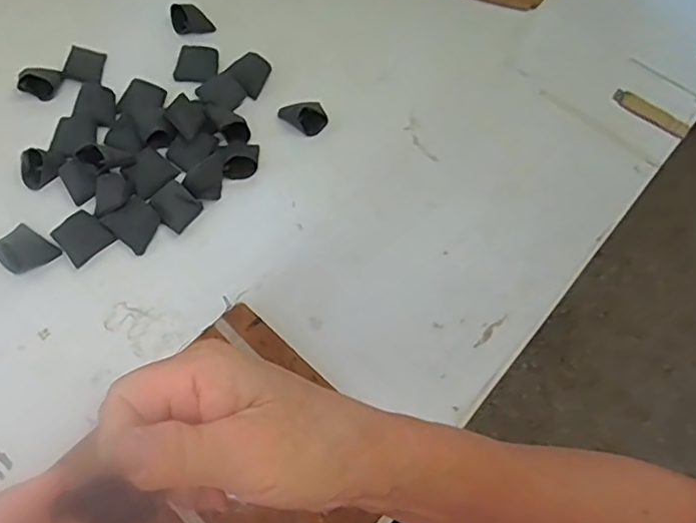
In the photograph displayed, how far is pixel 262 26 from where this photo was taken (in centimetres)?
61.8

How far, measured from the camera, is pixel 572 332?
4.724 ft

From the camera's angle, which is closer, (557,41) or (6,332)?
(6,332)

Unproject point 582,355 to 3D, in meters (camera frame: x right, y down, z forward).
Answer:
(0.488, 0.203, 1.410)

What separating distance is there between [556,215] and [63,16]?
52.3 centimetres

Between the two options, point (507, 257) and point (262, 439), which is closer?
point (262, 439)

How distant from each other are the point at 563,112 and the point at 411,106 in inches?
6.08

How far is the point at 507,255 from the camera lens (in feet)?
1.825

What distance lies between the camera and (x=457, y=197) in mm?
579

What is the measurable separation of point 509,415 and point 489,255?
840 millimetres

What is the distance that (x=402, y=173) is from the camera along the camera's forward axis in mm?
579

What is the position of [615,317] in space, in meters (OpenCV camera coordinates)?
(0.573, 0.124, 1.461)

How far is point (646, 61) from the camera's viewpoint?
0.716m

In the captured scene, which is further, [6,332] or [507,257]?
[507,257]

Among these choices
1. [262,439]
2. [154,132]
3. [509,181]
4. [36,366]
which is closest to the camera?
[262,439]

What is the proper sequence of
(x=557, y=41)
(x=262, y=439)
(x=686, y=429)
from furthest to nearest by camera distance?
(x=686, y=429)
(x=557, y=41)
(x=262, y=439)

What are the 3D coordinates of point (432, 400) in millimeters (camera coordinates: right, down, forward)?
(60, 106, 477)

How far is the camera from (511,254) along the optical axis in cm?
55.8

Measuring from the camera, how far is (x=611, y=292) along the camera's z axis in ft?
4.899

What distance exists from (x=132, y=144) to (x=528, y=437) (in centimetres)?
104.2

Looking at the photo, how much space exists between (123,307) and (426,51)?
0.414m

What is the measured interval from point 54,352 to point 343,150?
31.6 cm

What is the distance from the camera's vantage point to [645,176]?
62.9 cm
